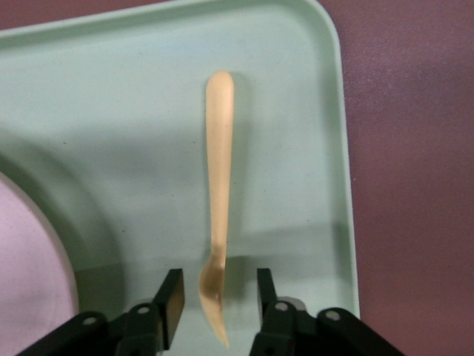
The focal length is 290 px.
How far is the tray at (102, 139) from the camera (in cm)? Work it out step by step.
True span ≈ 18.7 cm
Edges: (23, 189), (348, 168)
Span in the image = √((348 − 23)² + (189 − 168)²) = 326 px
Depth = focal length × true span ÷ span in the image = 290 × 18.7 ÷ 326 = 16.6 cm
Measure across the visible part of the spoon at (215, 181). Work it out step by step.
True span ≈ 14.7 cm
Edges: (213, 330), (218, 71)
Span in the image = √((218 − 213)² + (330 − 71)²) = 259 px
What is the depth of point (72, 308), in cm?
17.2
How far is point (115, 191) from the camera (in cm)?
16.7
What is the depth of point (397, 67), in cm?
15.4
